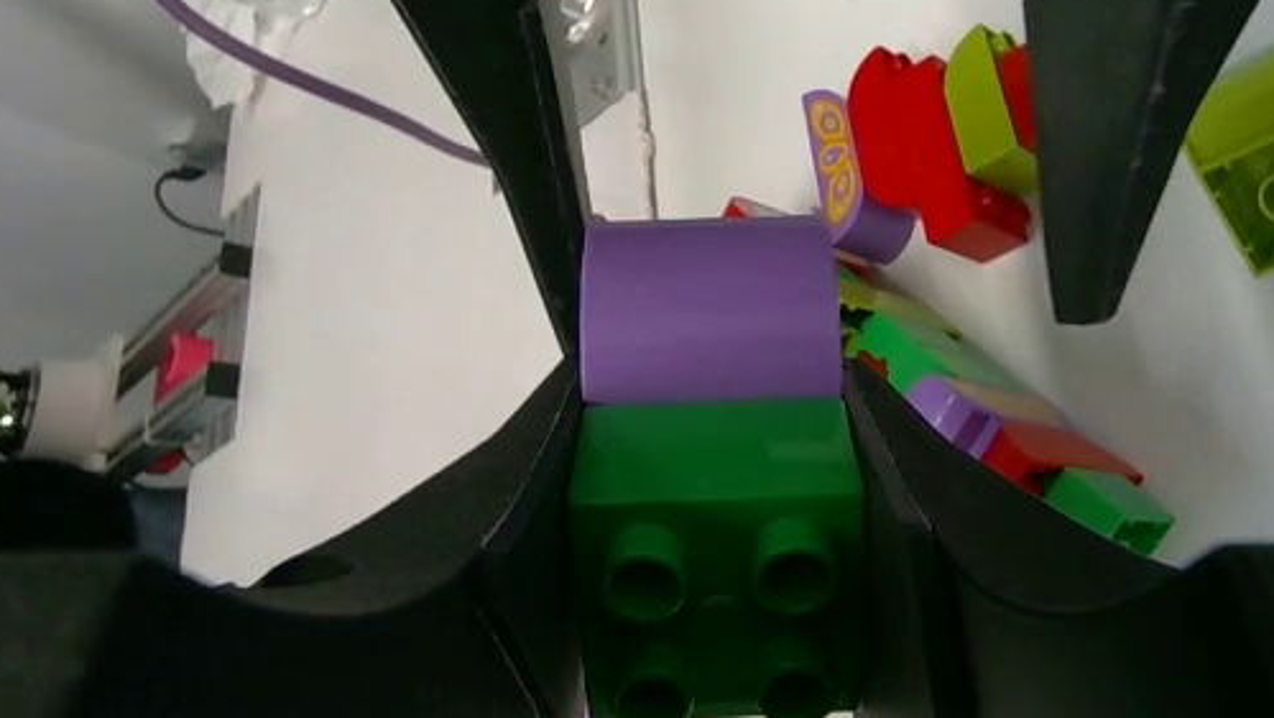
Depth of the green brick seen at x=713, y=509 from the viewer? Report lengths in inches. Close to 4.1 in.
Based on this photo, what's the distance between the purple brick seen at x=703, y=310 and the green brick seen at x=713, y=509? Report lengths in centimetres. Somewhere around 2.7 cm.
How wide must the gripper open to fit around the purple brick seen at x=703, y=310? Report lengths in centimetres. Around 3.1 cm, I'd say.
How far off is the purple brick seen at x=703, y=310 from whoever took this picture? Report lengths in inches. It's about 4.8 in away.
